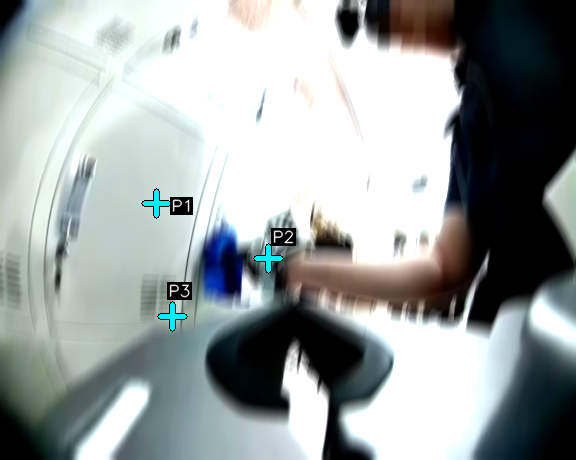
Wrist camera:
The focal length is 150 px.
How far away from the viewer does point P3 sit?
25.1 cm or so.
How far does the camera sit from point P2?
26.3 cm or so.
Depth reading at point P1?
It's roughly 22.7 cm from the lens.
